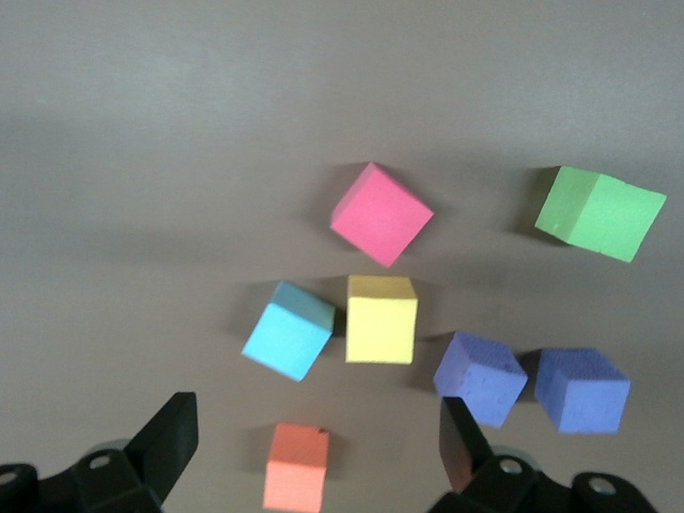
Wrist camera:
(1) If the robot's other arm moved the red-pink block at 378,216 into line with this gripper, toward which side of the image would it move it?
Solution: left
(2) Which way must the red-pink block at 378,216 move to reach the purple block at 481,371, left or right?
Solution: right
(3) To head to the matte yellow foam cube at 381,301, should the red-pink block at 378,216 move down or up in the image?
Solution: down
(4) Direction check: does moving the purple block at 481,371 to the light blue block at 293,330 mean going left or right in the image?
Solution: left
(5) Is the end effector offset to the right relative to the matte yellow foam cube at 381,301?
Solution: nope
